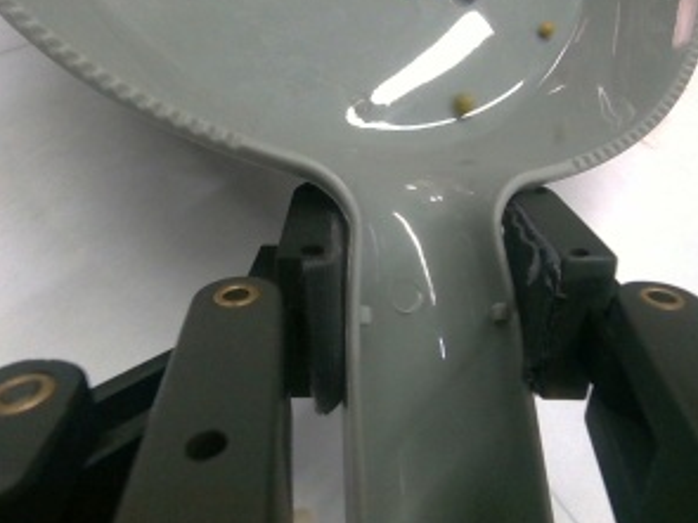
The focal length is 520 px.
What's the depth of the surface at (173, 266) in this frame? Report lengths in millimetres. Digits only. 124
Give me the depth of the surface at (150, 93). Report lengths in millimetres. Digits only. 83
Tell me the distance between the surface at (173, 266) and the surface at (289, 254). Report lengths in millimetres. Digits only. 58
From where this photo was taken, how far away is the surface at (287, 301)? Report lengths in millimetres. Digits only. 77
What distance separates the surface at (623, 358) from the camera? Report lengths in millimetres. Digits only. 67
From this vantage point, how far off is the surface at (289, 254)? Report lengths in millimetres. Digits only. 76
